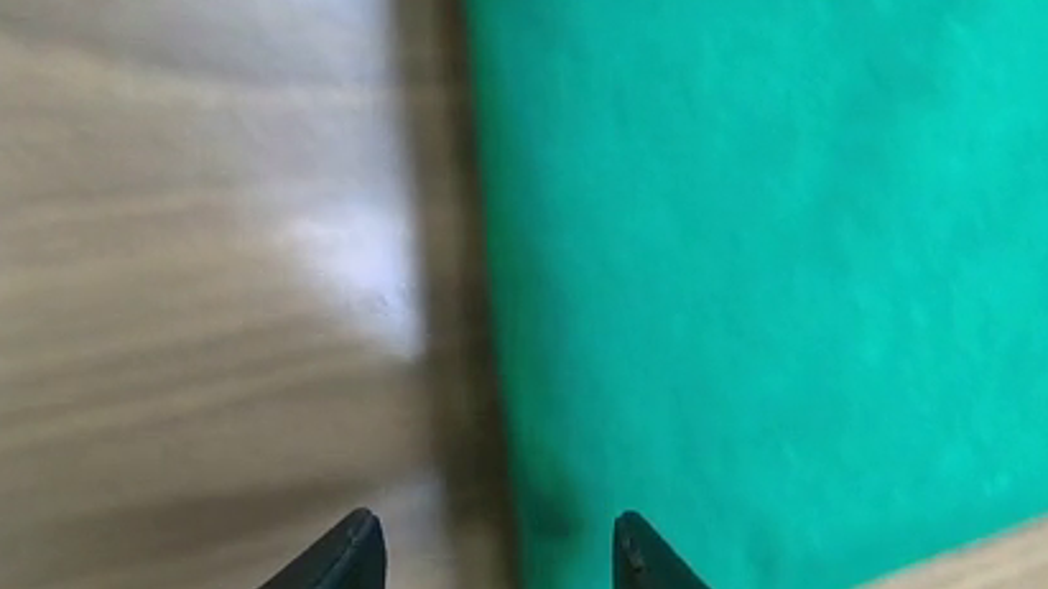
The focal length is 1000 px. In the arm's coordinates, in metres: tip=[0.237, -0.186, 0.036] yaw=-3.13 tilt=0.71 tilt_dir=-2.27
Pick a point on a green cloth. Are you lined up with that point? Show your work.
Green cloth: at (911, 108)
Going straight down, the gripper lands at: (425, 474)
Error right in the picture ≈ 0.084 m
Error up in the picture ≈ 0.058 m
Picture right, in the arm's axes = (cos(yaw), sin(yaw)) = (cos(-3.13), sin(-3.13)) = (-1.000, -0.012)
Picture up, in the arm's axes = (-sin(yaw), cos(yaw)) = (0.012, -1.000)
Move = error right × picture right + error up × picture up = 0.084 × (-1.000, -0.012) + 0.058 × (0.012, -1.000) = (-0.083, -0.059) m
New position = tip + move = (0.237, -0.186) + (-0.083, -0.059) = (0.154, -0.245) m
Distance to move = √((-0.083)² + (-0.059)²) = 0.102 m
Lined up (within 0.02 m)? 0.102 ≥ 0.02, so no
